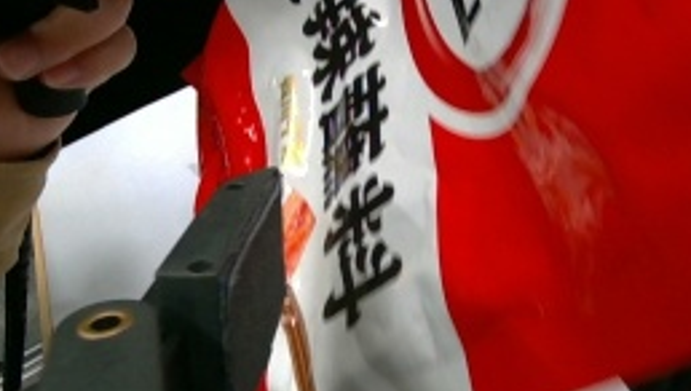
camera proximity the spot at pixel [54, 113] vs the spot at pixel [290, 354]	spot at pixel [290, 354]
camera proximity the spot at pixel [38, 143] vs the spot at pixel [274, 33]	spot at pixel [274, 33]
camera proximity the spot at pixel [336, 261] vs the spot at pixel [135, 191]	spot at pixel [336, 261]
